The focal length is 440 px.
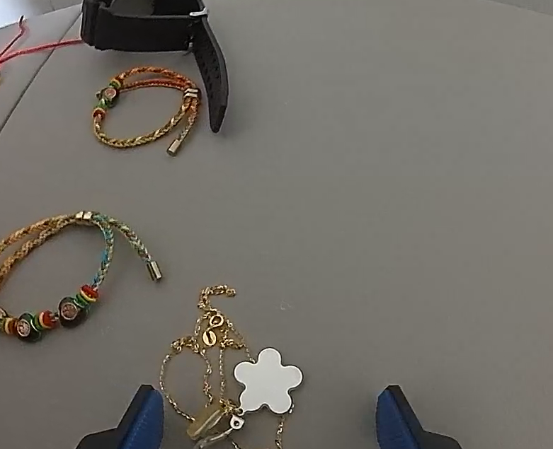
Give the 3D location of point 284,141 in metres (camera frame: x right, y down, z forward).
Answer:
(0.004, -0.035, 0.179)

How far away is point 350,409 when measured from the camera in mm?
115

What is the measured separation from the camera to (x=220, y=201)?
161 mm

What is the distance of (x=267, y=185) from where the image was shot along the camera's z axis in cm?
16.5

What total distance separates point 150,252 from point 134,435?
74mm

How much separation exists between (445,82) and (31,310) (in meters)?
0.215

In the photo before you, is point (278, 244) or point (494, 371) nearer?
point (494, 371)

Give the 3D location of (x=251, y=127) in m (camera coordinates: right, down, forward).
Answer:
(-0.010, -0.042, 0.185)

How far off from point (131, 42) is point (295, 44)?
0.087 meters

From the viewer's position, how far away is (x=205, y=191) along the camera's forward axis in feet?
0.540

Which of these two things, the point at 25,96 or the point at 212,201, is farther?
the point at 25,96

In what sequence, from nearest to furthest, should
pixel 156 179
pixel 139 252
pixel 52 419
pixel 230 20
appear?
pixel 52 419, pixel 139 252, pixel 156 179, pixel 230 20

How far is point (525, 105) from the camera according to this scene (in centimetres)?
19.8

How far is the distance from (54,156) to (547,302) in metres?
0.216

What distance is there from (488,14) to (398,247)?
228 millimetres

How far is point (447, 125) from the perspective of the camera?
0.185 m

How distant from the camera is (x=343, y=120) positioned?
186 mm

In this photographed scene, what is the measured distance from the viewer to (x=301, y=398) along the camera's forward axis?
0.386ft

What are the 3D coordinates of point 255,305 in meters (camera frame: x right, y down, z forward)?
(-0.006, 0.026, 0.136)

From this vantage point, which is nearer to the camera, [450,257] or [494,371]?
[494,371]

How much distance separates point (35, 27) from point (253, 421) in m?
0.332

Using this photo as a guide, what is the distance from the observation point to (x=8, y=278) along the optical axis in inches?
5.74

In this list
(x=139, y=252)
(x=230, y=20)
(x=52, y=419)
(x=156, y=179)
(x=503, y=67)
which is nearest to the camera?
(x=52, y=419)
